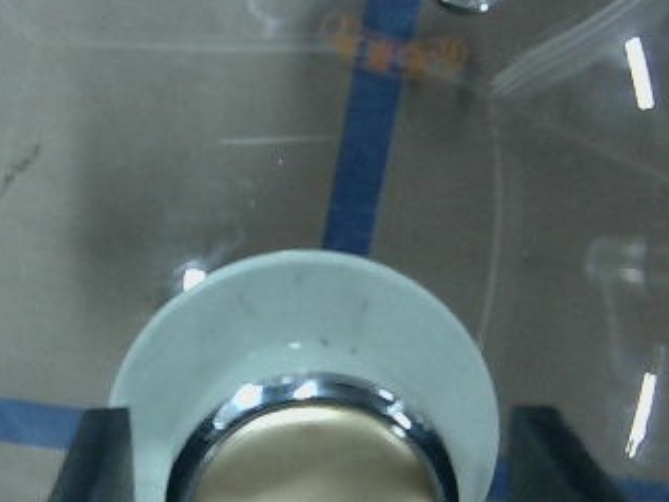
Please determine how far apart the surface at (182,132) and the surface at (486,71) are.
around 6.3 centimeters
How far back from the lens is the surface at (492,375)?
around 21.8 centimeters
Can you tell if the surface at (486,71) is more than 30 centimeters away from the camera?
no
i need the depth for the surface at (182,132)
around 19.7 centimeters
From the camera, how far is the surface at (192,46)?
around 19.3 centimeters
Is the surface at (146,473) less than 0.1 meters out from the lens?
no
